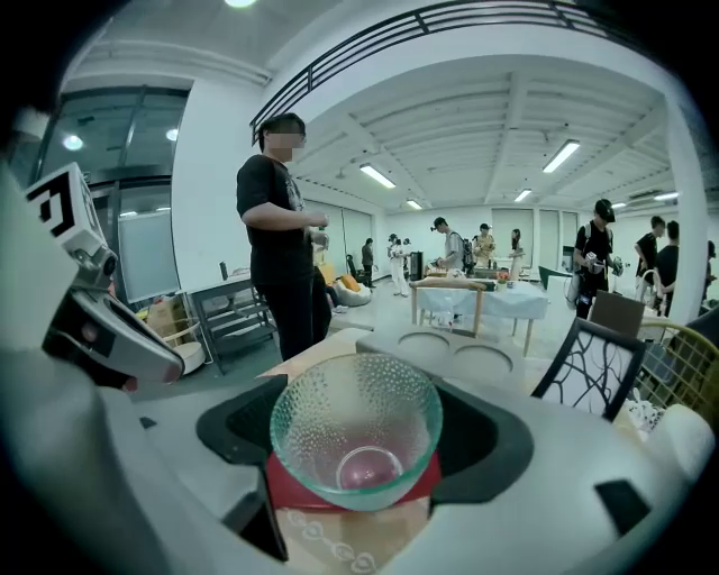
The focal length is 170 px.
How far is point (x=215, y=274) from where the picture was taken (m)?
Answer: Approximately 2.13 meters.
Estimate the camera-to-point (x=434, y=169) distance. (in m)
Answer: Approximately 2.84 meters.
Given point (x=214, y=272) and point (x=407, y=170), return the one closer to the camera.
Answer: Point (x=214, y=272).
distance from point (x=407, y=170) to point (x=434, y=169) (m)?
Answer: Approximately 0.56 meters.
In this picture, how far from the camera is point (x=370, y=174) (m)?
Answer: Approximately 2.49 meters.
